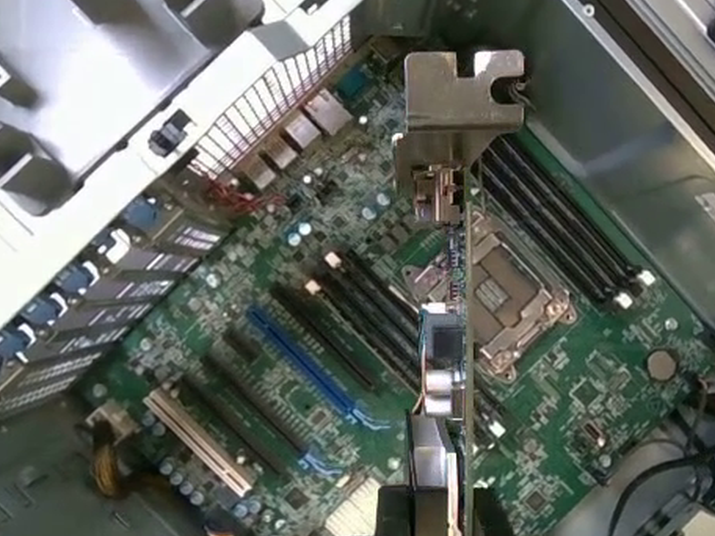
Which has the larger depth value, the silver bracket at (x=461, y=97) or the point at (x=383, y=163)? point at (x=383, y=163)
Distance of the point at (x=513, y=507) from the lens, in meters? 0.393
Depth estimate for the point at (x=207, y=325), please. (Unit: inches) 15.5
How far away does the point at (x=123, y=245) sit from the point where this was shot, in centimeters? 28.6
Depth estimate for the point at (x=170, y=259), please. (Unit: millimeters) 337
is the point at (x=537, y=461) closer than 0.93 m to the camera yes
